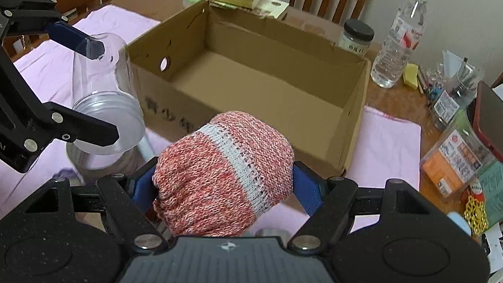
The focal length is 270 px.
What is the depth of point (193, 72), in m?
0.46
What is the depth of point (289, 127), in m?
0.40
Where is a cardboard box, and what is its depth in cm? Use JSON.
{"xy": [208, 61], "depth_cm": 48.5}
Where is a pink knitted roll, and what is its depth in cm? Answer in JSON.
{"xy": [222, 175], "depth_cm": 12.2}
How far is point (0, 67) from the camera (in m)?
0.10
